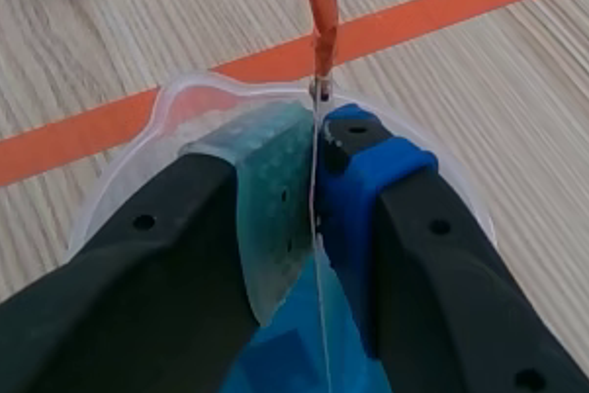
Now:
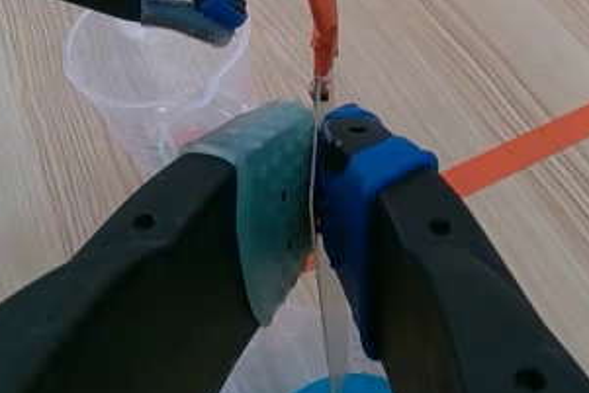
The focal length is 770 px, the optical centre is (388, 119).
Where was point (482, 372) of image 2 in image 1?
on the gripper
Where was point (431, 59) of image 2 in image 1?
out of view
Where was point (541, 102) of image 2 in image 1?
out of view
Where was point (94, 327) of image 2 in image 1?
on the gripper
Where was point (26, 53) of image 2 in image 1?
out of view
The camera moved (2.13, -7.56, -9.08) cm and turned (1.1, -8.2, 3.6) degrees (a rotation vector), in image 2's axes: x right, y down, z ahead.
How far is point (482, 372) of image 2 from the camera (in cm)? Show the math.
Same point in image 1: it moves with the camera, so can't triangulate
Estimated depth ≈ 6.7 cm
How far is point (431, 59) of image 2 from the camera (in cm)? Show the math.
Same point in image 1: out of view, so can't triangulate
Estimated depth ≈ 47.9 cm
